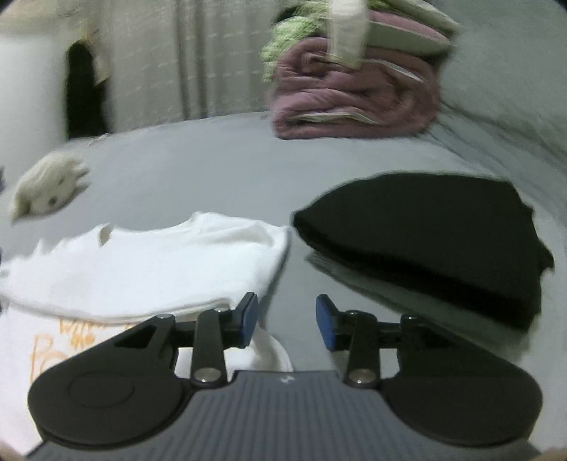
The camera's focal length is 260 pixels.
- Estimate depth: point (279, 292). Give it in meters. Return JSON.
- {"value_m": 0.209}
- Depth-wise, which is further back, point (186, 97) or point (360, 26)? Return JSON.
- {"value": "point (186, 97)"}
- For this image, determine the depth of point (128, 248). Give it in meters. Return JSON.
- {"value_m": 0.257}
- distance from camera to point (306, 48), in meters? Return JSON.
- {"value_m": 0.584}
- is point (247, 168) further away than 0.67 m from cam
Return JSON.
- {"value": false}
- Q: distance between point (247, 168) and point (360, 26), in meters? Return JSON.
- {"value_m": 0.470}
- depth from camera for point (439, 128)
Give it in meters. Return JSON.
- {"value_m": 0.618}
